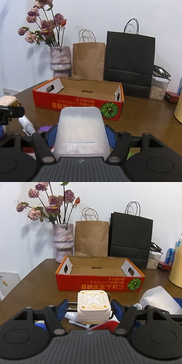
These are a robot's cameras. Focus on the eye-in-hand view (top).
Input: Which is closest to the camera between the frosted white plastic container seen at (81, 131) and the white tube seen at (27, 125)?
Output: The frosted white plastic container, I think.
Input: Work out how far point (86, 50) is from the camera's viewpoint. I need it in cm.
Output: About 61.7 centimeters from the camera.
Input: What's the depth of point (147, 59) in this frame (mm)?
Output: It's about 484 millimeters away.
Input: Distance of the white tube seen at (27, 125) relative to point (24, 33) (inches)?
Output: approx 25.3 inches
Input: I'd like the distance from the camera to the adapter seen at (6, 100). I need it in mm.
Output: Close to 148 millimeters.
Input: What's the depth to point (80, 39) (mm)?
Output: 653 millimeters, roughly.
